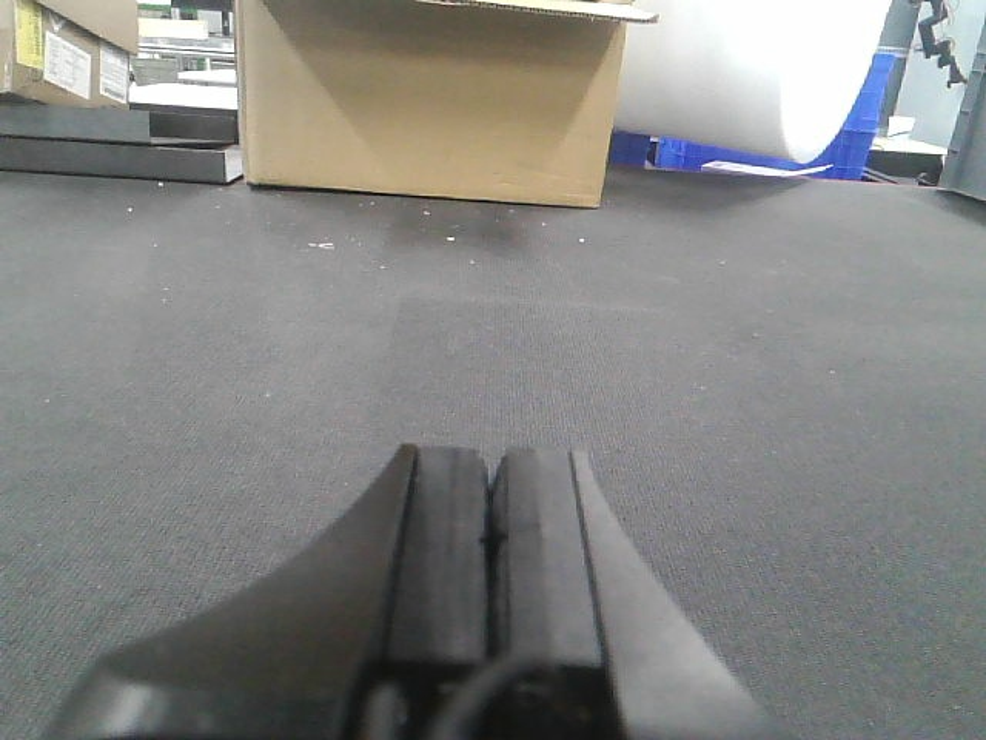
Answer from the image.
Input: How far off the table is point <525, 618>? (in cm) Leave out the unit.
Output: 15.4
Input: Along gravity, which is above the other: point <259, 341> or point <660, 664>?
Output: point <660, 664>
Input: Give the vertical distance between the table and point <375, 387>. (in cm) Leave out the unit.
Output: 0.0
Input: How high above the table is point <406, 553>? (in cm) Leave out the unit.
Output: 15.3
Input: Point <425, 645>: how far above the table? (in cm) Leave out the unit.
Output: 15.3
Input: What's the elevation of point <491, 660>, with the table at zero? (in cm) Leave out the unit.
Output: 15.2
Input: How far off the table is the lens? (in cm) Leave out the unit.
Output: 21.0
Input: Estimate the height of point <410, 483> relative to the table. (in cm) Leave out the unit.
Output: 15.1
